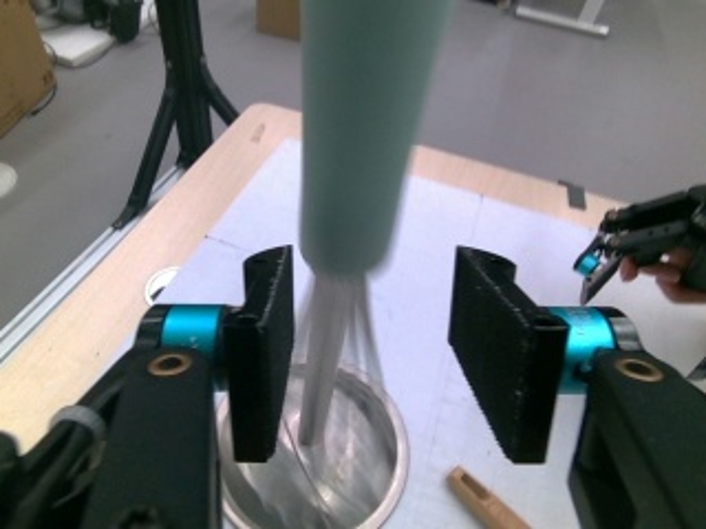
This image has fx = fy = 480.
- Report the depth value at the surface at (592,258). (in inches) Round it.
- about 14 inches
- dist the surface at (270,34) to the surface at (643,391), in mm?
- about 2404 millimeters
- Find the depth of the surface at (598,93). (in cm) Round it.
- about 213 centimeters
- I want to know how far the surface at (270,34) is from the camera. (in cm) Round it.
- about 217 centimeters
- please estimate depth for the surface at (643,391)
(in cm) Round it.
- about 7 centimeters
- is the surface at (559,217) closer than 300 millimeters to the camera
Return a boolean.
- false
